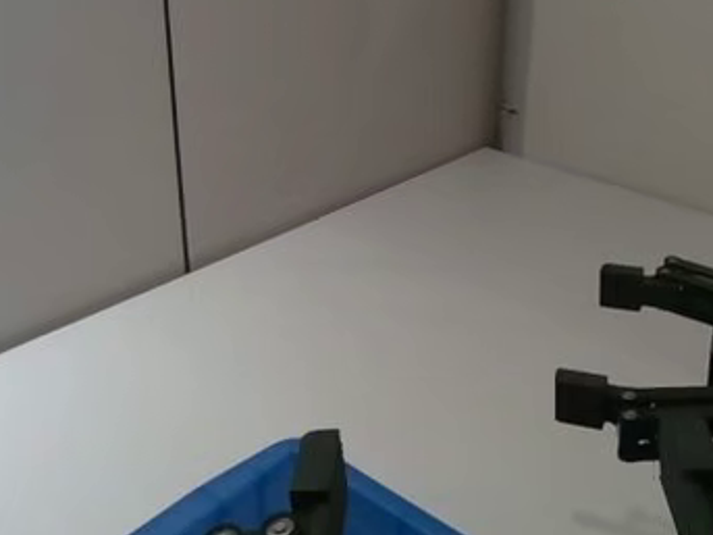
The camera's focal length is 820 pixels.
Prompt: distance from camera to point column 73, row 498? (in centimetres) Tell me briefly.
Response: Point column 73, row 498 sits about 45.7 cm away.

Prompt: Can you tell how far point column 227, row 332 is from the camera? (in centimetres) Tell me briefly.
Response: I'd say 59.7 cm.

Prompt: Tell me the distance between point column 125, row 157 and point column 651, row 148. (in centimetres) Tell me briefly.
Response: Close to 49.5 cm.

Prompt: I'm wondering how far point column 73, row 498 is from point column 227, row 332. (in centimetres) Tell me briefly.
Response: Approximately 16.7 cm.

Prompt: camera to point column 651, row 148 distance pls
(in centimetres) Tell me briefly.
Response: It's about 78.4 cm away.

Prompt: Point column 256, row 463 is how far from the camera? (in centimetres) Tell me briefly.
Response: It's roughly 37.0 cm from the lens.

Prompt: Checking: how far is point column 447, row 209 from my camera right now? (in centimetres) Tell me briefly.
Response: That's 78.8 cm.

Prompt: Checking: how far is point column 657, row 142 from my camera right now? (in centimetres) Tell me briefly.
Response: Point column 657, row 142 sits about 77.7 cm away.

